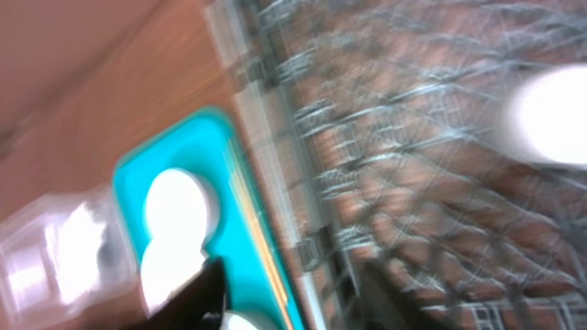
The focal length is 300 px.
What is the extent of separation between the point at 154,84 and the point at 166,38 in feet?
0.252

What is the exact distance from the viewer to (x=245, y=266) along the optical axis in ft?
1.444

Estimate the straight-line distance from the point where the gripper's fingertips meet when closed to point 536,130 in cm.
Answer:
17.6

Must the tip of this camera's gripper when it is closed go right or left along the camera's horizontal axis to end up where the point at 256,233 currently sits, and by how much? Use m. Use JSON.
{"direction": "left", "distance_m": 0.049}

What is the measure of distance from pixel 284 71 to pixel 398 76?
5.20 inches

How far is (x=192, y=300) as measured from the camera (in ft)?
0.213

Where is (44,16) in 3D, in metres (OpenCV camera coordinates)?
(-0.346, -0.207, 0.413)

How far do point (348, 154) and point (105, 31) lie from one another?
0.451m

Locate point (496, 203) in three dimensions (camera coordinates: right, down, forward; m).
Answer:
(0.195, 0.038, 0.279)

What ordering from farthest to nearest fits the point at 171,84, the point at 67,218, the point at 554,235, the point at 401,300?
the point at 67,218
the point at 171,84
the point at 554,235
the point at 401,300

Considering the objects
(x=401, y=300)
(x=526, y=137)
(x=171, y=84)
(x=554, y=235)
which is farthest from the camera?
(x=171, y=84)

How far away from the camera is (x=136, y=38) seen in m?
0.502

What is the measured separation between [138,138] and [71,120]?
0.221 m

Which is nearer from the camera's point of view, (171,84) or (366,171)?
(366,171)

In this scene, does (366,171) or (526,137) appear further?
(366,171)

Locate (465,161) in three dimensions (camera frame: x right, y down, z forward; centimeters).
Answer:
(16.9, -0.2, 28.7)

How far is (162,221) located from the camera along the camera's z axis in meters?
0.458

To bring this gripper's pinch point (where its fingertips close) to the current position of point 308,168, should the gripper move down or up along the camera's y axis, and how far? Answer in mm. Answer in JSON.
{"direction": "up", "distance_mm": 30}

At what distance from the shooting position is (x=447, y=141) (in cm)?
29.1

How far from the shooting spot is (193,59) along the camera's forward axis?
448mm

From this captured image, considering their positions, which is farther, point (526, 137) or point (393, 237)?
point (393, 237)

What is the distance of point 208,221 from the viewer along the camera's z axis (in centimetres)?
41.7

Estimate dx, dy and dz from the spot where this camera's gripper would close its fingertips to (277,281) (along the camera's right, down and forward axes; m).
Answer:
(-0.019, 0.130, 0.320)

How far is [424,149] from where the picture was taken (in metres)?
0.302

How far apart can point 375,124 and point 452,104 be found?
75mm

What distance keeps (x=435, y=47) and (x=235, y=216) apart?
1.084 feet

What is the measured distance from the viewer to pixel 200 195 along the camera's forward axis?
0.409 meters
